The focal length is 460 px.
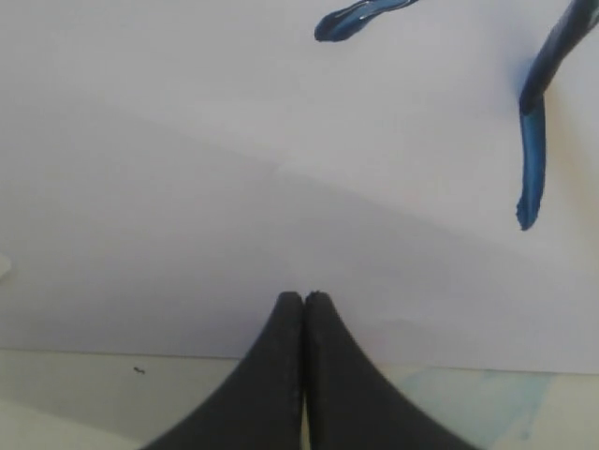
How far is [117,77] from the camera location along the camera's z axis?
154 mm

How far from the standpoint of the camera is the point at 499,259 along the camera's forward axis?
0.152m

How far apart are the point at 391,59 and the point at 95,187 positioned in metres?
0.110

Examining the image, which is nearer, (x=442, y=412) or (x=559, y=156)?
(x=442, y=412)

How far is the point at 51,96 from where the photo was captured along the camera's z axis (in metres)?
0.150

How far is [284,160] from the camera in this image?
0.501ft

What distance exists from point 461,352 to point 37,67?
0.162 meters

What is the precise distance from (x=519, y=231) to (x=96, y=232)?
13.5cm

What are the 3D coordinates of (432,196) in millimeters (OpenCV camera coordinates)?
(45, -3, 155)

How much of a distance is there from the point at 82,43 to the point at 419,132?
11.8 centimetres

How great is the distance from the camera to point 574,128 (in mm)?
167

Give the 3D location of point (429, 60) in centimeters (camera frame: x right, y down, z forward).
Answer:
(4.8, -5.2, 16.9)

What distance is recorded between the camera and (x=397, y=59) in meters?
0.167

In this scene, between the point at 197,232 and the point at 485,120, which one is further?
the point at 485,120

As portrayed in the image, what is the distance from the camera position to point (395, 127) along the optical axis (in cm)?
16.0

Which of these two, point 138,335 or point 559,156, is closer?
point 138,335

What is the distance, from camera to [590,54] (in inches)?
6.96

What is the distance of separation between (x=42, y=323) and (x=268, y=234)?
0.225 feet

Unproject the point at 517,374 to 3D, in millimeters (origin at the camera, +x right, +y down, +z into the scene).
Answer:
(68, 52, 143)

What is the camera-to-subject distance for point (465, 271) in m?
0.149

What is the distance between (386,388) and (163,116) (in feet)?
0.370
